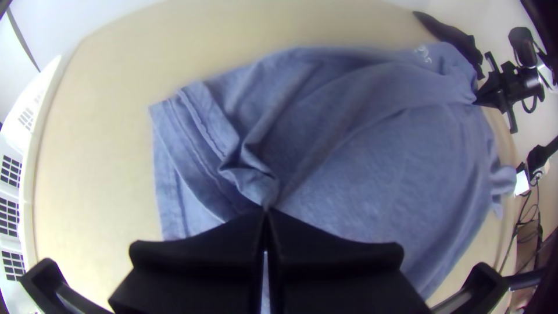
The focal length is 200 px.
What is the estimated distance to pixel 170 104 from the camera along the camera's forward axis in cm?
17.0

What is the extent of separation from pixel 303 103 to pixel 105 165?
202 millimetres

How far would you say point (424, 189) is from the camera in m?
0.162

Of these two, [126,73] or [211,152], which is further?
[126,73]

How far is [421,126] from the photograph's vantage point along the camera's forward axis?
0.633 ft

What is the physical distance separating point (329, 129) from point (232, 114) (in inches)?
3.42

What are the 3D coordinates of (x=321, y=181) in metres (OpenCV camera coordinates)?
(0.045, 0.016, 0.157)

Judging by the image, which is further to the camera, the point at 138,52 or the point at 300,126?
the point at 138,52

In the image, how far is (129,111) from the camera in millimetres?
174

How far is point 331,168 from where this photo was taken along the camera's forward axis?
16.2 cm

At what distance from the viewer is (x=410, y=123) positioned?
0.628 feet

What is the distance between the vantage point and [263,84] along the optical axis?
0.181m

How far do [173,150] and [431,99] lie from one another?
0.334m

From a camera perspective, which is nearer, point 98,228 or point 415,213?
point 98,228

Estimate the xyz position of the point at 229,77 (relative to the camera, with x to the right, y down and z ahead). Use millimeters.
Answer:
(-35, -83, 184)

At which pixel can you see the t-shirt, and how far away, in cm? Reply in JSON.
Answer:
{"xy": [378, 157], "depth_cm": 17.0}

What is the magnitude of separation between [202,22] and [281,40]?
0.417 feet

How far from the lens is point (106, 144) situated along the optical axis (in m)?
0.157
